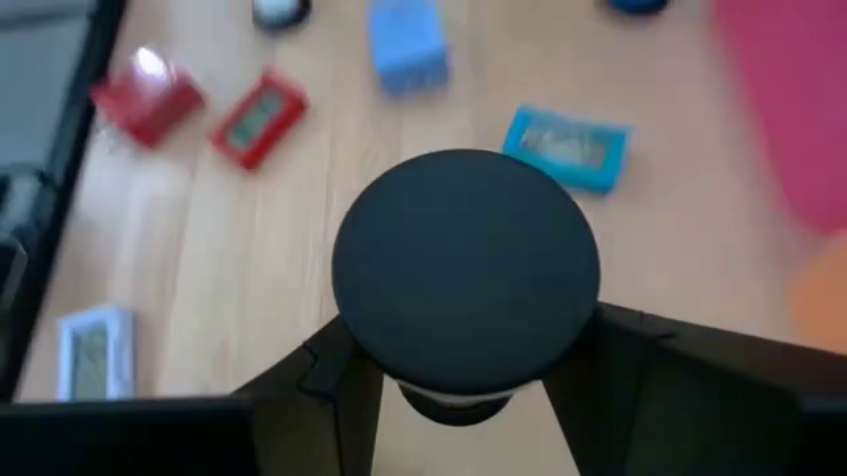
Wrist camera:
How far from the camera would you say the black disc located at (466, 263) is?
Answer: Around 2.9 inches.
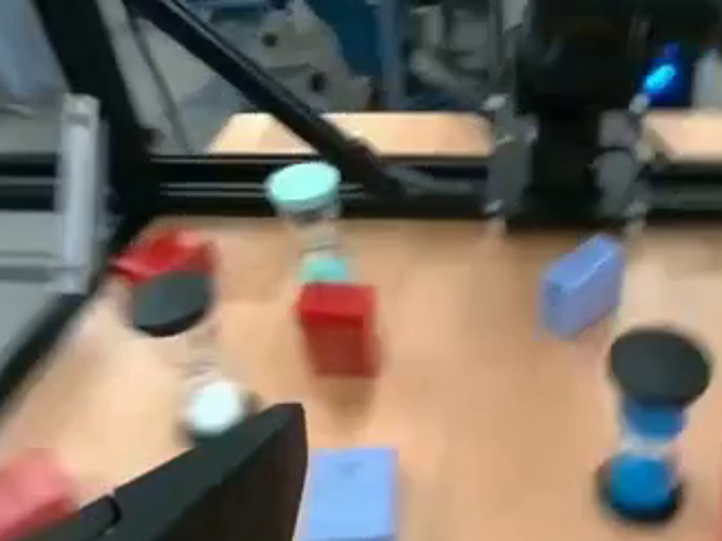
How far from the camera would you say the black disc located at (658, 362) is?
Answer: Around 12.6 inches.
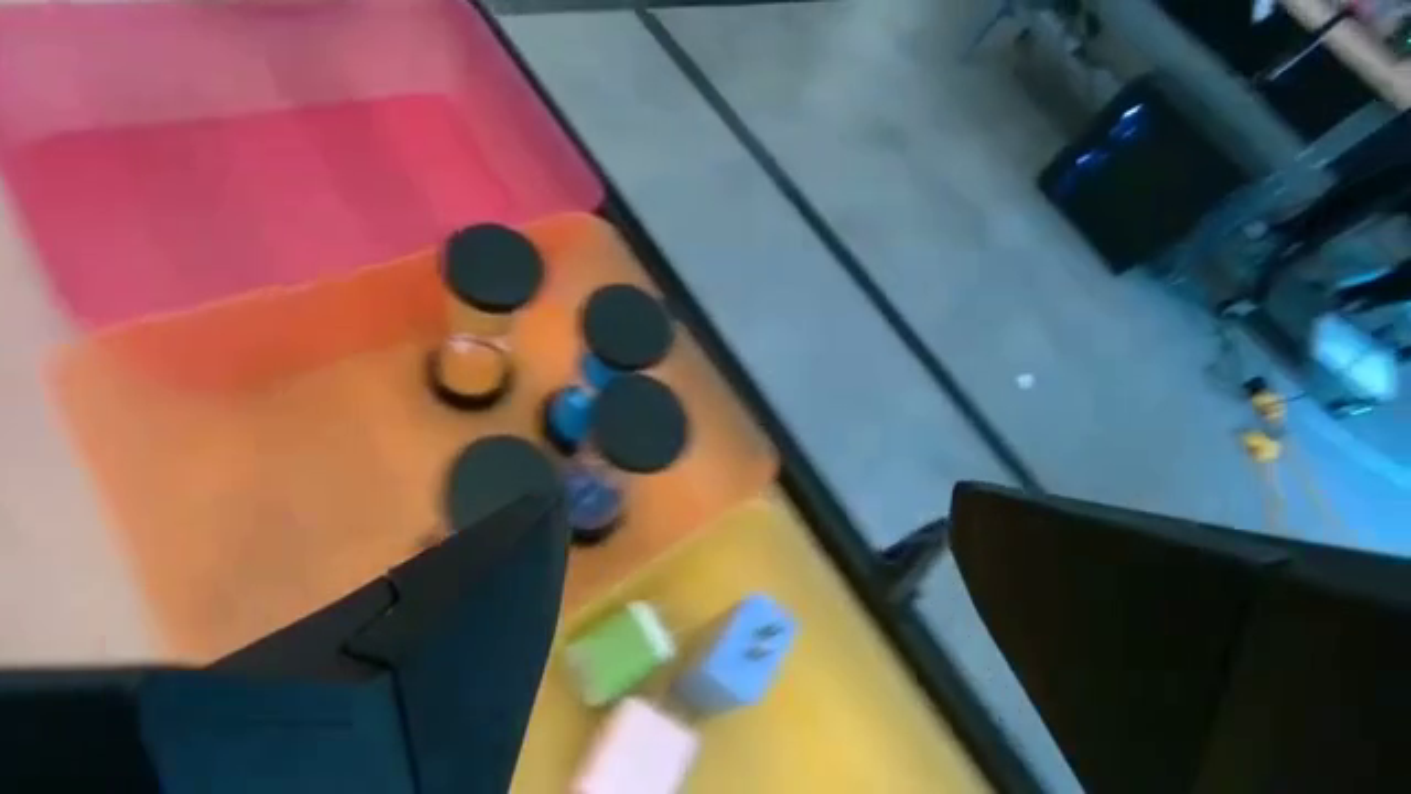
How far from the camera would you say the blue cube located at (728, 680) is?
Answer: Around 12.3 inches.
